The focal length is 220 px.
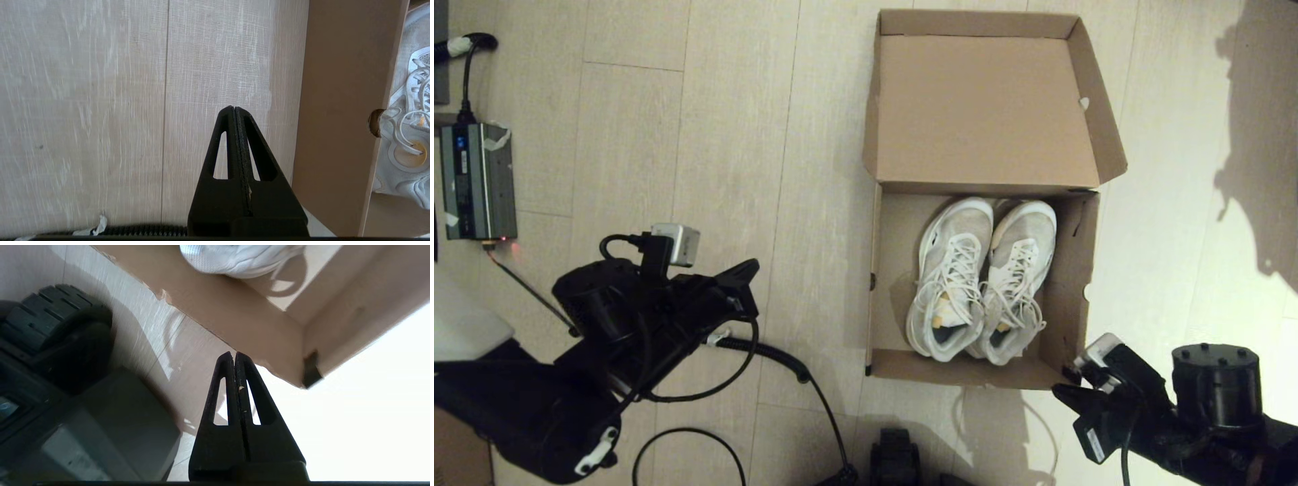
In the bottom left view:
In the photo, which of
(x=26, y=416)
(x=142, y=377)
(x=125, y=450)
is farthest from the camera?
(x=142, y=377)

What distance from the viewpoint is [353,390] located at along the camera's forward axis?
11.21 inches

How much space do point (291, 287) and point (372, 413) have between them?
8.19 inches

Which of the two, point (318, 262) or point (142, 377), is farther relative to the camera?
point (142, 377)

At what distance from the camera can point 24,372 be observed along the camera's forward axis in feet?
0.735

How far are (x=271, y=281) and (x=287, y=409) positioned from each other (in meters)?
0.194

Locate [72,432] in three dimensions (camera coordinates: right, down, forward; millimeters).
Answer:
(-153, 70, 227)

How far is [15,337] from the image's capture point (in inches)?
10.30

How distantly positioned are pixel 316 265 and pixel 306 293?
0.030 m

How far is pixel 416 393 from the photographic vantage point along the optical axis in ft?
0.854

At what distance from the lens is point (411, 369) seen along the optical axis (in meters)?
0.250

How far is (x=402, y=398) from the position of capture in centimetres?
27.0

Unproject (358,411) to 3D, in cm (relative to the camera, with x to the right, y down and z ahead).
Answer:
(19.7, 6.3, 29.7)

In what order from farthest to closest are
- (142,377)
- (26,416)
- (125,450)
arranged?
1. (142,377)
2. (125,450)
3. (26,416)

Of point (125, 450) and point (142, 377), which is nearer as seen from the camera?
point (125, 450)

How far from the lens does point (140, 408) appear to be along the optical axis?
13.85 inches

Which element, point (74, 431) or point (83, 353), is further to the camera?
point (83, 353)

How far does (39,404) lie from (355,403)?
0.380 meters

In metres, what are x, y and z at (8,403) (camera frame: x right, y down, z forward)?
(-0.208, 0.037, 0.214)

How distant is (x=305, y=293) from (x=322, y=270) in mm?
27

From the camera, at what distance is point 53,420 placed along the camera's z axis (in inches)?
8.57

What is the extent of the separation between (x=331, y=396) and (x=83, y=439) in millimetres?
315

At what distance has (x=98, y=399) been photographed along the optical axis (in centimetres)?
30.3
